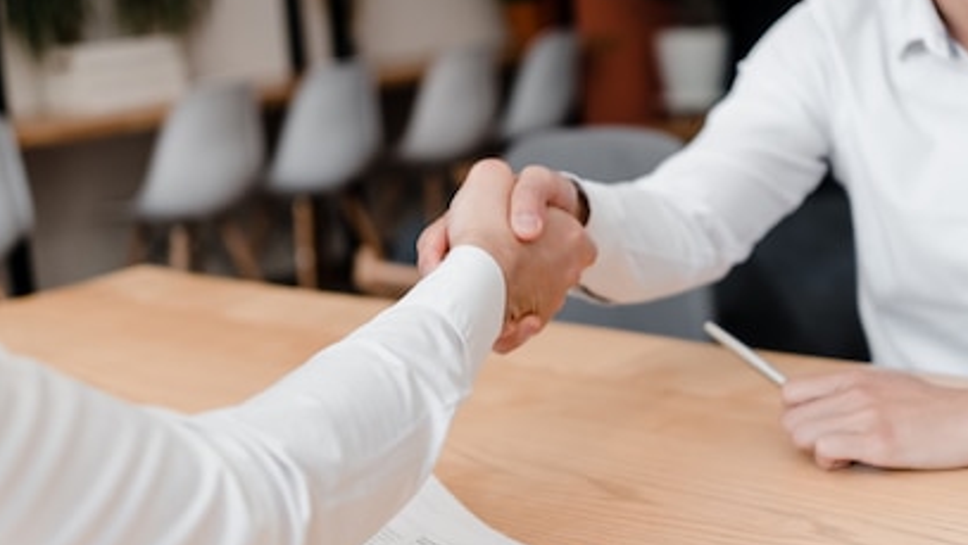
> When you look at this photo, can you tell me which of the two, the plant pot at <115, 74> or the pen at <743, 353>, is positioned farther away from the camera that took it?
the plant pot
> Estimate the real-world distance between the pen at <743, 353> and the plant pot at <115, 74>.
2.53 meters
